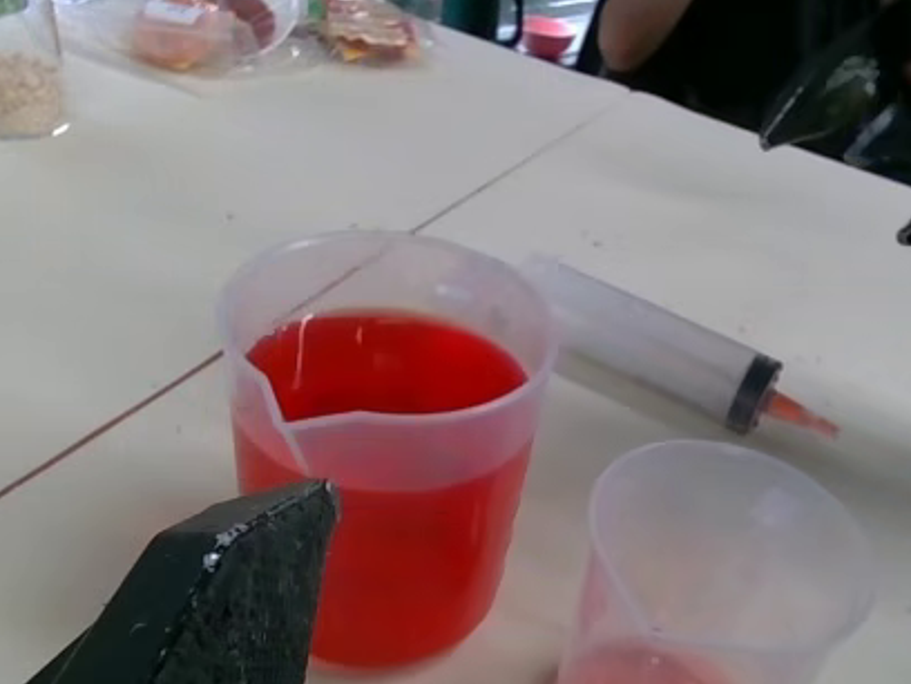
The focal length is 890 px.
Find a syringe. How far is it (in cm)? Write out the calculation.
Position in the image: (615, 329)
Edge pixels: (659, 392), (693, 322)
Apparent size = √((693 − 659)² + (392 − 322)²) = 78 px
True size ≈ 3.7 cm
Distance from the camera = focal length × true size ÷ apparent size = 890 × 3.7 ÷ 78 = 42.2 cm
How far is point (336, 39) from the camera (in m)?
0.655
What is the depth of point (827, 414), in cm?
42.6
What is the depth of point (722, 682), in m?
0.214
